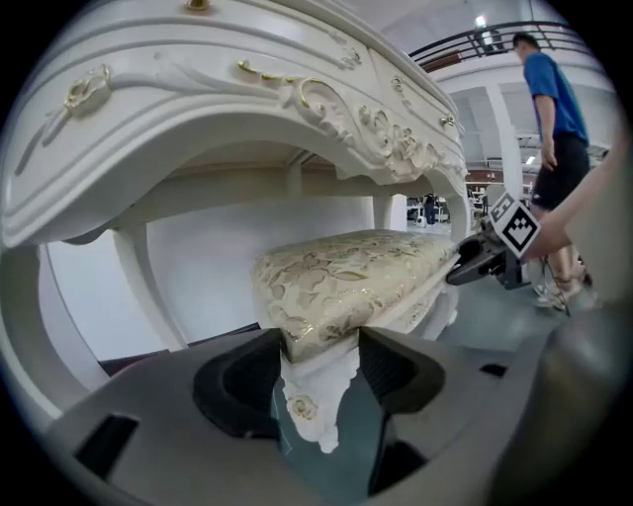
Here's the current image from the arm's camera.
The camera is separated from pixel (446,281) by 221mm.
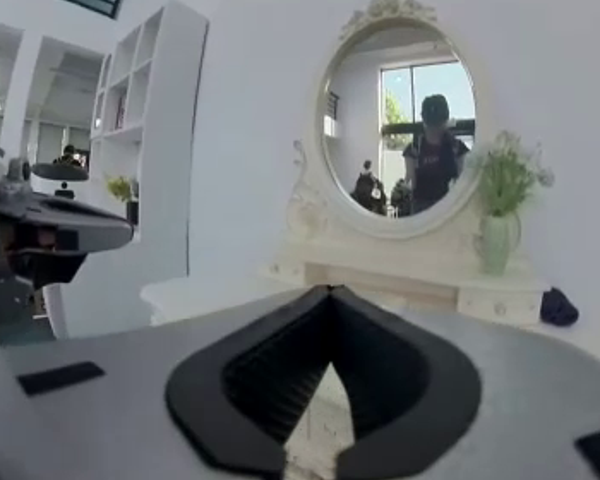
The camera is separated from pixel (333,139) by 733mm.
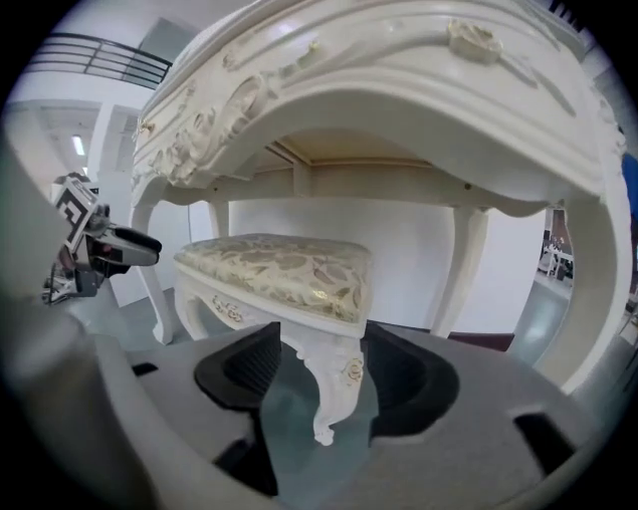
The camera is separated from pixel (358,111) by 62mm.
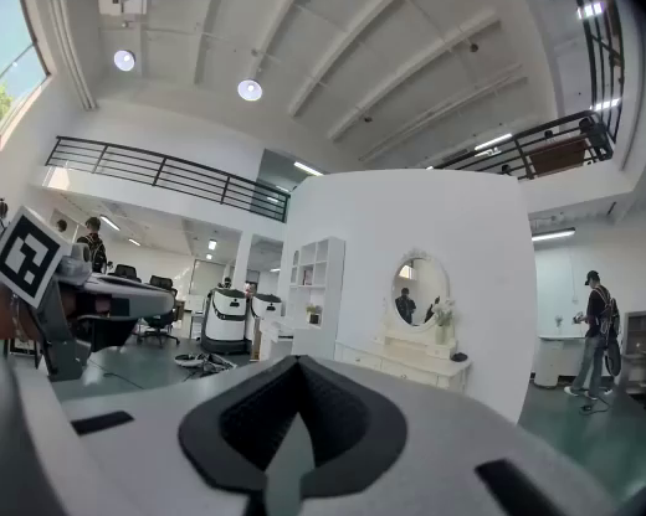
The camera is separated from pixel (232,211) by 3546mm.
